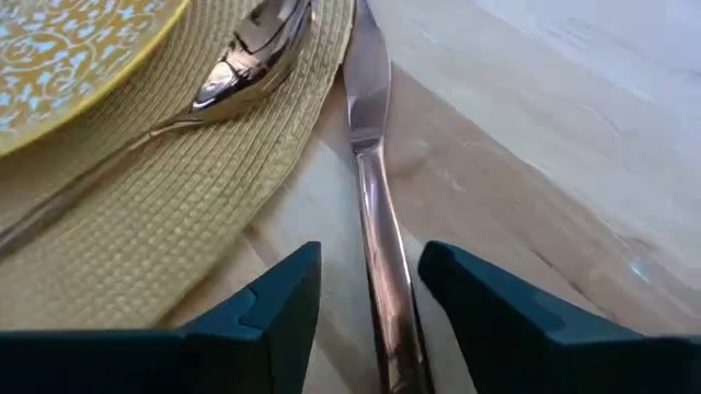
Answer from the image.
Range to the knife? 9.6 cm.
Along the tool's pointing axis, how far past the tip is the spoon? 4.3 cm.
Distance and direction, both horizontal and vertical, from the gripper's aim to the spoon? Left by 4.7 cm; up by 5.4 cm.
gripper has to go left to reach the plate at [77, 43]? Yes.
Project the fingertip-to-plate vector onto the approach axis: how long is it? 8.0 cm.
To get the plate straight ahead of the gripper, up or down in its camera view? Up.
Shift the hand to face the knife: how much over and up or down? Right by 0.4 cm; down by 2.0 cm.
